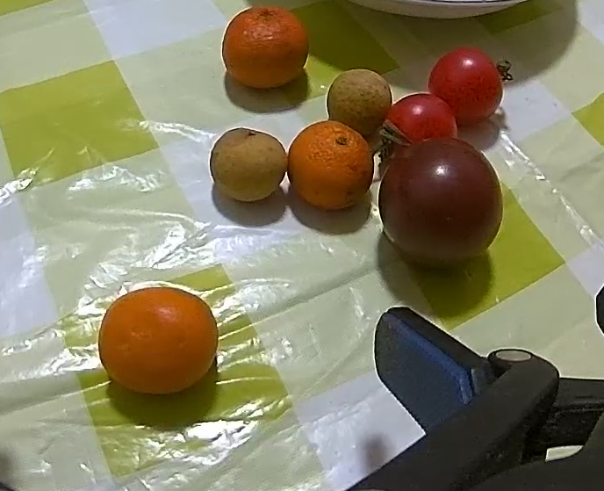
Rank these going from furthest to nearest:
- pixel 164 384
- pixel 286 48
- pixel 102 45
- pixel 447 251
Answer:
pixel 102 45, pixel 286 48, pixel 447 251, pixel 164 384

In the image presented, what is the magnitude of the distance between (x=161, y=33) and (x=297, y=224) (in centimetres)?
11.5

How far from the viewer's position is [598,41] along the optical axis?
11.47 inches

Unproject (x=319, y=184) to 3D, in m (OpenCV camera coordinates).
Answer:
(0.006, -0.020, 0.214)

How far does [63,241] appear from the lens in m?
0.21

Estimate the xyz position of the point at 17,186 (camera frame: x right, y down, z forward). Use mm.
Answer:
(-101, -20, 218)

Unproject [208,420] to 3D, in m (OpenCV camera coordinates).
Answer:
(-0.025, 0.050, 0.181)

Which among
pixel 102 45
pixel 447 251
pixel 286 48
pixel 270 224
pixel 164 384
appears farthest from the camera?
pixel 102 45

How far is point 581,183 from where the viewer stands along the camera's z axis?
0.24 metres

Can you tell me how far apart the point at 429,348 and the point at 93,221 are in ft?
0.44

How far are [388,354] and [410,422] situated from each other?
58 millimetres

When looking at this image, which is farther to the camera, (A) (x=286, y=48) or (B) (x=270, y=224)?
(A) (x=286, y=48)

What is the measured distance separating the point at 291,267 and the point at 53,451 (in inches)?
3.70

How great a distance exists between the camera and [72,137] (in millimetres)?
234

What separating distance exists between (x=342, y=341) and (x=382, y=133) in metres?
0.07

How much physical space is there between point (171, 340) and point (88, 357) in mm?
37

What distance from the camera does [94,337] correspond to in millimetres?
190

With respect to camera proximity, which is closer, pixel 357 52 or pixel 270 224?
pixel 270 224

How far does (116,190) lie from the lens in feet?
0.73

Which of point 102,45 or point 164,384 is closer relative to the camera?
point 164,384

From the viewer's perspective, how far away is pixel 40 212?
0.21 m

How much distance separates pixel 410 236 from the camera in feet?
0.65

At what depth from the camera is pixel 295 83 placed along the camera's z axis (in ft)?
0.86
